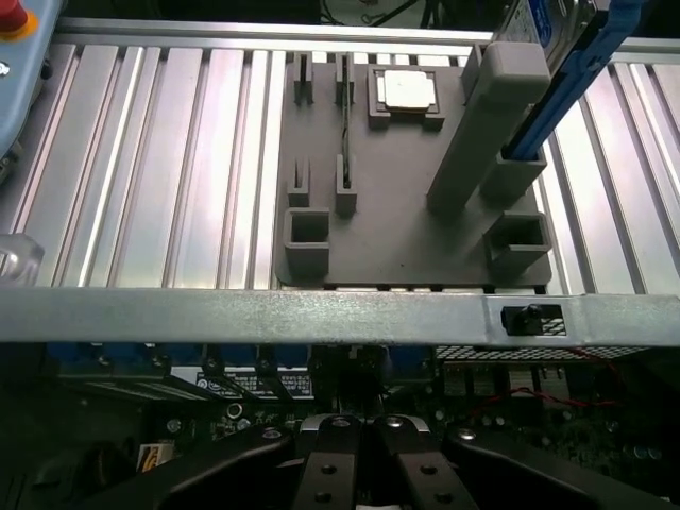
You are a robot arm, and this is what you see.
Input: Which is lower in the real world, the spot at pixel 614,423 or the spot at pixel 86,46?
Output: The spot at pixel 86,46
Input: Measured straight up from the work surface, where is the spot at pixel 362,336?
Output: About 6.9 inches
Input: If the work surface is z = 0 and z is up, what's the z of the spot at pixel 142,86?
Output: About 0.0 inches
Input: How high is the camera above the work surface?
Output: About 11.8 inches
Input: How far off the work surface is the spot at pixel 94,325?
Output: About 7.0 inches
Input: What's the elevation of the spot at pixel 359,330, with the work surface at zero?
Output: About 6.9 inches
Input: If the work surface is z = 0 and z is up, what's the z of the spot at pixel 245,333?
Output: About 7.0 inches
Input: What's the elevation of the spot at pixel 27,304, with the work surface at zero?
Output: About 7.0 inches
